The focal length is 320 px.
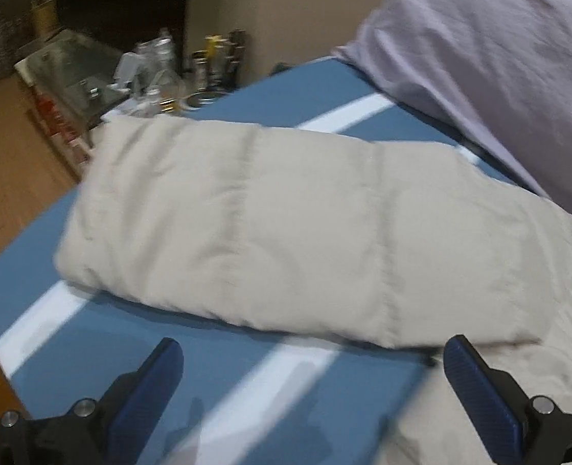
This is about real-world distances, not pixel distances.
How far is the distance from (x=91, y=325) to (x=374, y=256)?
190mm

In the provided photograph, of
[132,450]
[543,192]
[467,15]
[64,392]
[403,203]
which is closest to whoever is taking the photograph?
[132,450]

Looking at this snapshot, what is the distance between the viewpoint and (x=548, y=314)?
18.8cm

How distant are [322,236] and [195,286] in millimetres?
86

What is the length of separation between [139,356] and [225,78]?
0.808 meters

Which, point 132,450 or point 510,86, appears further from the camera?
point 510,86

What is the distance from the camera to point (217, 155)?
22.2 centimetres

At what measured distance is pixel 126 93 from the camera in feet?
2.561

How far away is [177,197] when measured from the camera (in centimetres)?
19.3

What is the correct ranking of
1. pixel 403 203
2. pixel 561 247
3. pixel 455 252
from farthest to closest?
pixel 561 247 > pixel 403 203 > pixel 455 252

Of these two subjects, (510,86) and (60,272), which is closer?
(60,272)

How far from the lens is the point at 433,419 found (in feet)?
0.459

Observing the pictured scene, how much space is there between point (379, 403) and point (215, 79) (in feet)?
2.809

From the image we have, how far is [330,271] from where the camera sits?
7.42 inches

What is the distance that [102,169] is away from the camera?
0.607ft

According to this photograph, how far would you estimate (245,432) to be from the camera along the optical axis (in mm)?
146

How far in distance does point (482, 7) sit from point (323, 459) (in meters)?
0.499

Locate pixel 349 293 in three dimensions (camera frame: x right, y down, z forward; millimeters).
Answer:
(38, 36, 182)

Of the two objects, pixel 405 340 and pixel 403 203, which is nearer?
pixel 405 340

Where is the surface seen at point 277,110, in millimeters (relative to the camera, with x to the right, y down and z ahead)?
(-11, -131, 320)

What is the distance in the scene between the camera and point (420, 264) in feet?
0.635

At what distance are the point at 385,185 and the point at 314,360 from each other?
5.68 inches

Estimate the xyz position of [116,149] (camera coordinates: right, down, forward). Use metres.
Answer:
(-0.121, -0.060, 0.195)
